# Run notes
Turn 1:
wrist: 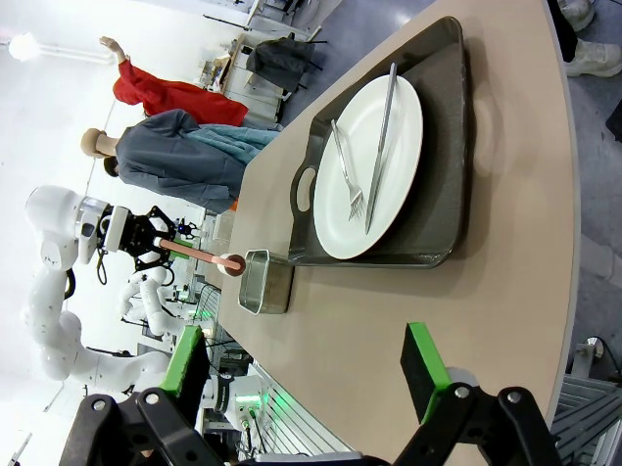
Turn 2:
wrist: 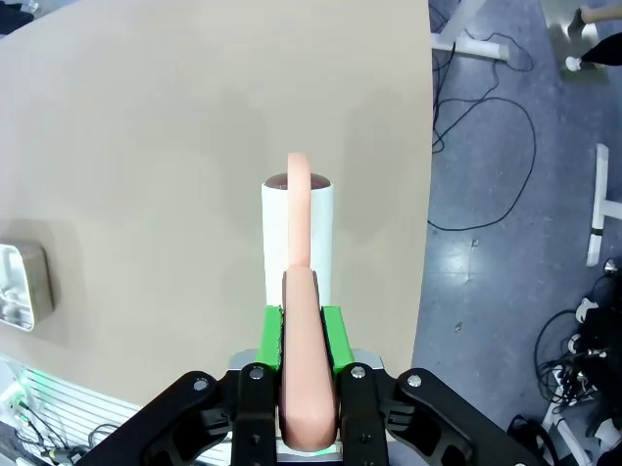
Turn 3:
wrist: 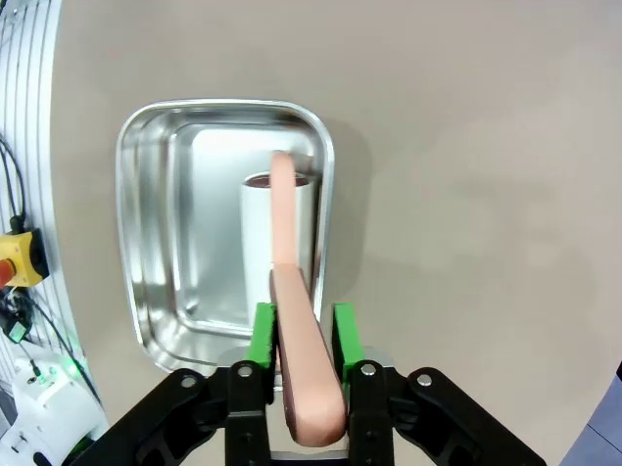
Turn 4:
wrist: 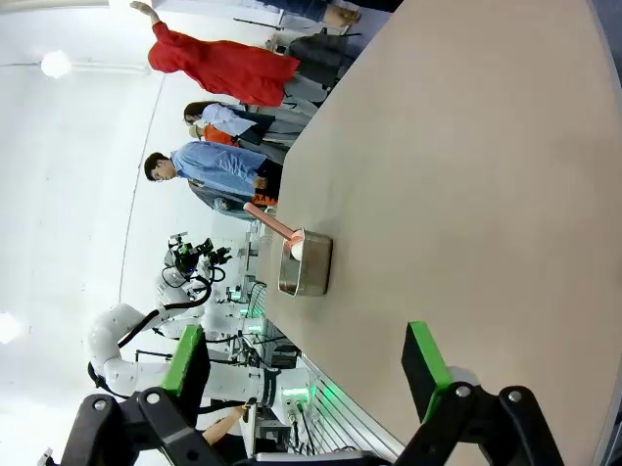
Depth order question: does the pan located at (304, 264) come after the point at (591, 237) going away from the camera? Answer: yes
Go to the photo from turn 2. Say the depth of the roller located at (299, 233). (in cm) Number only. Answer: 19.0
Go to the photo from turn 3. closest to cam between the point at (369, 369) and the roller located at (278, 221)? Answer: point at (369, 369)
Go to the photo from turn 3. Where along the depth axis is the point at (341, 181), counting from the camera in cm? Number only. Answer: 24.0
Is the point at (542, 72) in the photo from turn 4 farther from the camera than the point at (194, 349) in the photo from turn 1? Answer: yes
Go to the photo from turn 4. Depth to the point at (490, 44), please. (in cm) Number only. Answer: 27.7
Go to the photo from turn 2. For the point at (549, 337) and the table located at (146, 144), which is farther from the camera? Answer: point at (549, 337)
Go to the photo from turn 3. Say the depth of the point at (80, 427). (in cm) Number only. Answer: 47.8
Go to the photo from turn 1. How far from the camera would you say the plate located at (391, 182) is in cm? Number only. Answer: 40.6
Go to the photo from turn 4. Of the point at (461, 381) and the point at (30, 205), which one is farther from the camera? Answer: point at (30, 205)
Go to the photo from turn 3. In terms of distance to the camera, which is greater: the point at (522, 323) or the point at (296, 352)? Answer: point at (522, 323)
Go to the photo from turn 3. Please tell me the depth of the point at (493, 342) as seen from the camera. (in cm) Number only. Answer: 26.7
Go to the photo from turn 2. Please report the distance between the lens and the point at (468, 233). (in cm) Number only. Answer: 107.1
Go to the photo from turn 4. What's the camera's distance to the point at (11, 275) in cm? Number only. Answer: 378.9
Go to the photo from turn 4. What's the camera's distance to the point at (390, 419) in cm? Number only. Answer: 34.9
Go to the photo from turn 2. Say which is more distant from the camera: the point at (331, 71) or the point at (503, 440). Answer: point at (331, 71)
